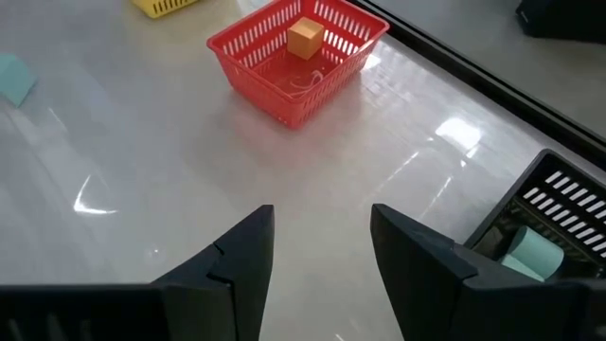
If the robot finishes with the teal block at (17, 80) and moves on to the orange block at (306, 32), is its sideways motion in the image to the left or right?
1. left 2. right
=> 2. right
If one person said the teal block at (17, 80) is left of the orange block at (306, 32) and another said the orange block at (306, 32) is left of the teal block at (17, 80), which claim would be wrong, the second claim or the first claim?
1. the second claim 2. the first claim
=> 1. the second claim
